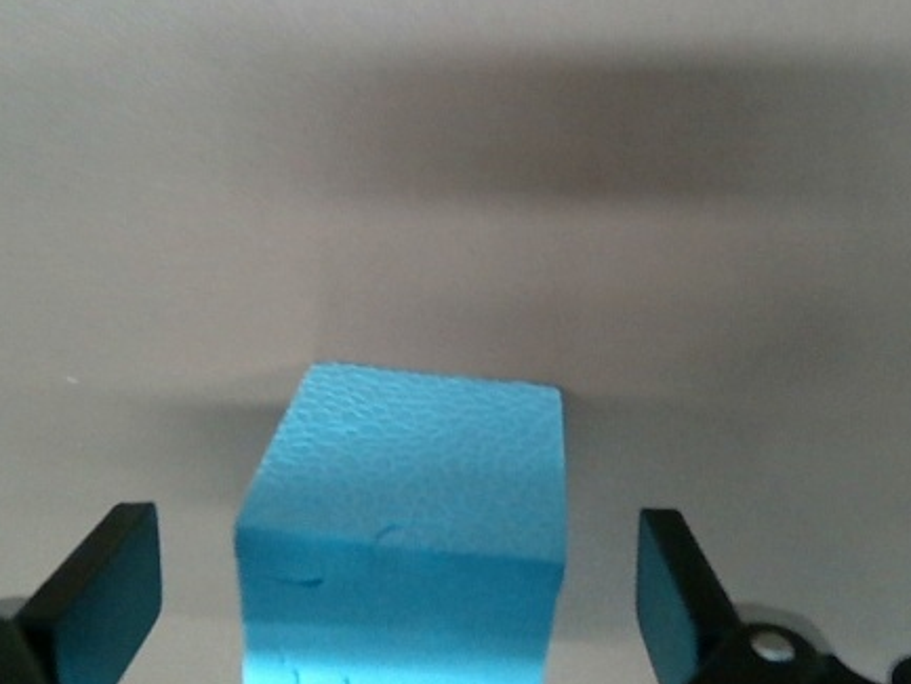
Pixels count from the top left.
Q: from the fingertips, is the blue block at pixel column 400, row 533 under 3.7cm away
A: Yep
